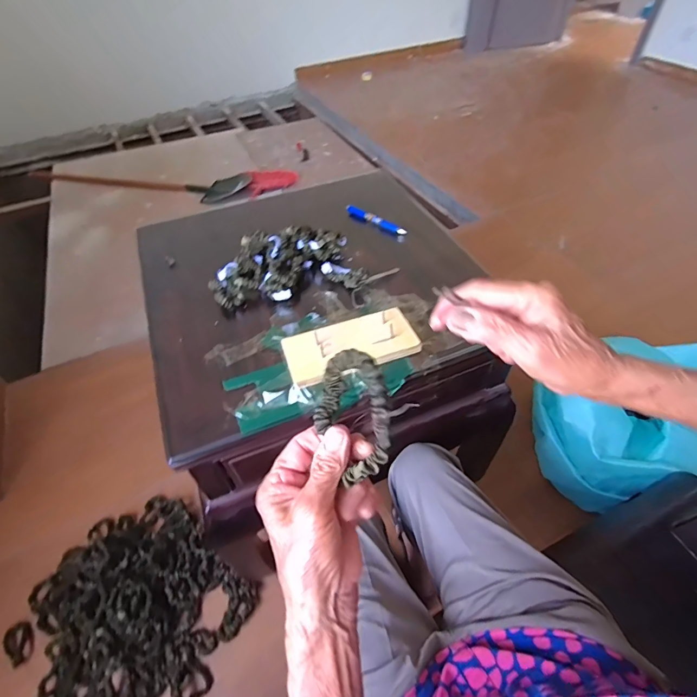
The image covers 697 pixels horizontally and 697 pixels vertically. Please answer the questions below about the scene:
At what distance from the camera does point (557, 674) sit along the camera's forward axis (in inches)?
15.08

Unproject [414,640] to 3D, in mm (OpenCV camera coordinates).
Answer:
(76, 338, 463)

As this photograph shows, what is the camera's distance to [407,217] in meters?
0.834

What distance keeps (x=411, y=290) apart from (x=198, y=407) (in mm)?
378

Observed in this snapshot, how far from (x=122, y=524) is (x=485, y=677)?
94.8 cm

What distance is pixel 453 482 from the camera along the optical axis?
593mm

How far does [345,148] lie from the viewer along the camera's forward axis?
249.5cm

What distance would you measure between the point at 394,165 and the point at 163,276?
82.35 inches

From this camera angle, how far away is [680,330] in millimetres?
1703

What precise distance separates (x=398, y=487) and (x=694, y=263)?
170.4 centimetres

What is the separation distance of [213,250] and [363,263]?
0.950ft

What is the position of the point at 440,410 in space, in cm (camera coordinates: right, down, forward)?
(15.6, 10.4, 67.9)

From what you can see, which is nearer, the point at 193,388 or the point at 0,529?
the point at 193,388

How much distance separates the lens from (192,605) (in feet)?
3.005

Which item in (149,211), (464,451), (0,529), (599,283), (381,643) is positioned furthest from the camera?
(149,211)

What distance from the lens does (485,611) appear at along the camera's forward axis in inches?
19.01

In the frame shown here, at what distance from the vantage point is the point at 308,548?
244 mm

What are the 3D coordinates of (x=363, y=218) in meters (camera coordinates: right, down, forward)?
(0.030, -0.265, 0.815)

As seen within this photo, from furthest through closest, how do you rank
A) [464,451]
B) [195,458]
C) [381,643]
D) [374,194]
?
[464,451] > [374,194] > [195,458] > [381,643]

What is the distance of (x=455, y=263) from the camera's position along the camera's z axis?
2.345 feet

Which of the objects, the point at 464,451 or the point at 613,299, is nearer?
the point at 464,451

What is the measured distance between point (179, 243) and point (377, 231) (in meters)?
0.382

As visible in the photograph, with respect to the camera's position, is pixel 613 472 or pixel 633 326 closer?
pixel 613 472
